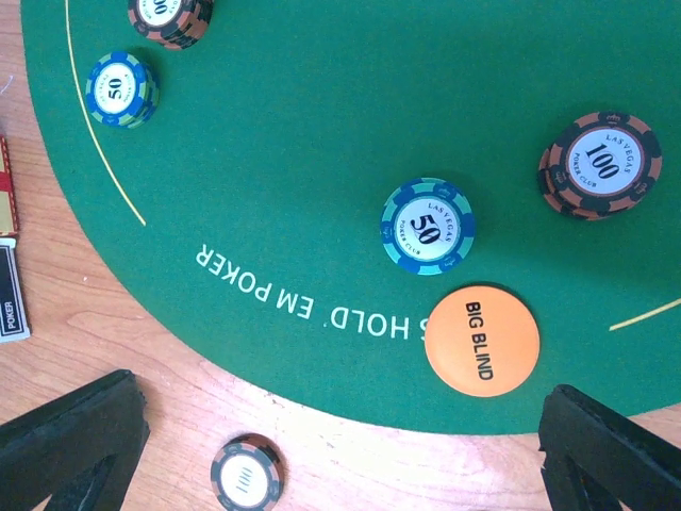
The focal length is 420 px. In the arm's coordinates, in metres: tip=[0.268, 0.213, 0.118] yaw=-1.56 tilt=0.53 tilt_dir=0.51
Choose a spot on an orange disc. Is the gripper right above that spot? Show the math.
Orange disc: at (481, 330)
Where the gripper would land: (406, 329)
Offset right in the image ≈ 0.034 m
Offset up in the image ≈ 0.002 m
Image right, in the arm's axes = (cos(yaw), sin(yaw)) = (cos(-1.56), sin(-1.56)) = (0.011, -1.000)
Image up, in the arm's axes = (-sin(yaw), cos(yaw)) = (1.000, 0.011)
Move = offset right · image right + offset up · image up = 0.034 · (0.011, -1.000) + 0.002 · (1.000, 0.011) = (0.002, -0.034) m
Goal = tip + move = (0.268, 0.213) + (0.002, -0.034) = (0.270, 0.179) m
Distance to move = √(0.002² + (-0.034)²) = 0.034 m
Lined up (within 0.02 m)? 0.034 ≥ 0.02, so no
